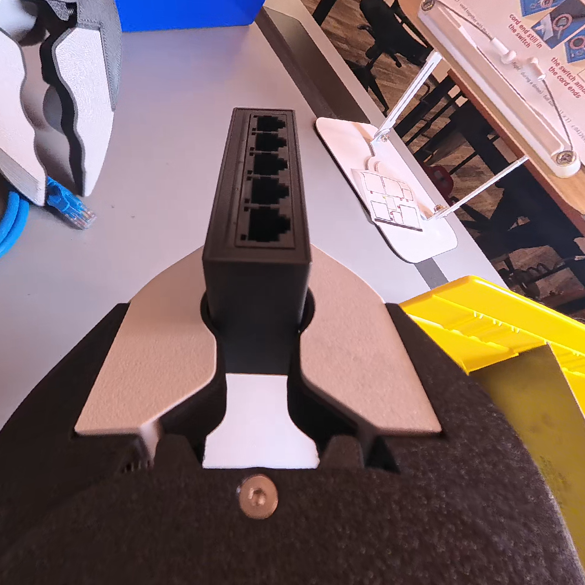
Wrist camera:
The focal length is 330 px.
Of the yellow bin at (544, 405) and the black switch at (259, 197), which one is farther from the camera?
=> yellow bin
Please tell me whether the spot at pixel (564, 473) or the white stand at (430, 239) is farther from the camera.
=> white stand at (430, 239)
Along the viewing direction, how far away is the instruction sheet at (565, 2)? Use inches. Just the number.
=> 11
Next, the distance between the yellow bin at (544, 405) and the white stand at (430, 239). Use inches. Just the number.
=> 9
does the camera sit more than 20 in from the spot at pixel (539, 448)
Yes or no?
=> no
